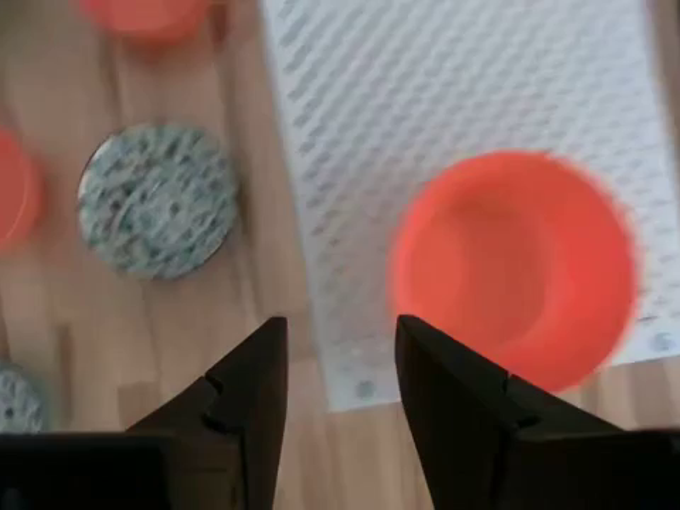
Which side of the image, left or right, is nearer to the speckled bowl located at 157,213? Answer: Left.
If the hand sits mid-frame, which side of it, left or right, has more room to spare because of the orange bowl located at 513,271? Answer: Left.
